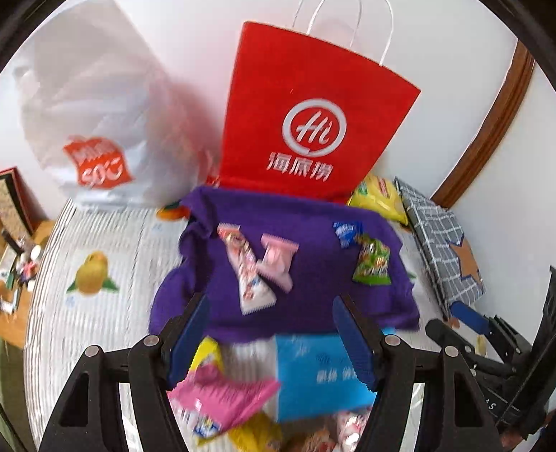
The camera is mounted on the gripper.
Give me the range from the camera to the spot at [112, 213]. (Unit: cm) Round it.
Maybe 27 centimetres.
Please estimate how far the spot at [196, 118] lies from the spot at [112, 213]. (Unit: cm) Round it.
They're about 21 centimetres apart.
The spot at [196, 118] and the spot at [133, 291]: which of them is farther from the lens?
The more distant is the spot at [196, 118].
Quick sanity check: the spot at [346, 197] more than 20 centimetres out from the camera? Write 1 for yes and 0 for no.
1
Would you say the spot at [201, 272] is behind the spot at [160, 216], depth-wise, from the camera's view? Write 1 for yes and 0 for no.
0
